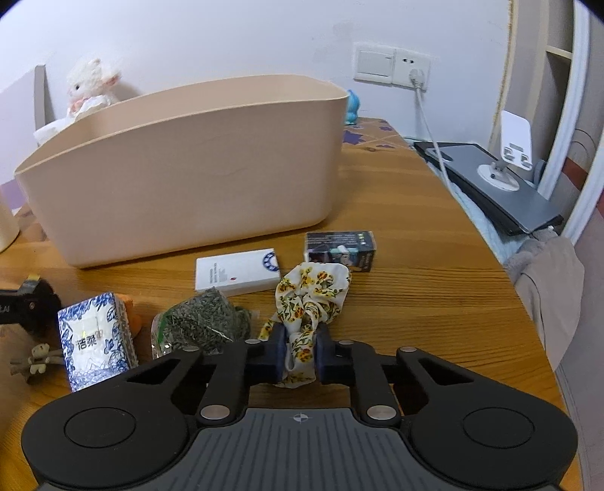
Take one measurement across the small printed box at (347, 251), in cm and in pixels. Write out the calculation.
Physical span ~ 4.9 cm
Edge pixels: (304, 251), (375, 251)
Apparent span = 375 - 304 = 71 px
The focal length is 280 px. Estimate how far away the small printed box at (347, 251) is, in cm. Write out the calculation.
Distance = focal length * physical span / apparent span = 280 * 4.9 / 71 = 19.3 cm
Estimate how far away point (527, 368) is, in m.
0.140
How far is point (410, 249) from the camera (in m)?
0.226
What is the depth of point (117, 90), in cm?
44.7
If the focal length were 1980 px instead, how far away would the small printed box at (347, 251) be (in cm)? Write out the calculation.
Distance = focal length * physical span / apparent span = 1980 * 4.9 / 71 = 136.6 cm
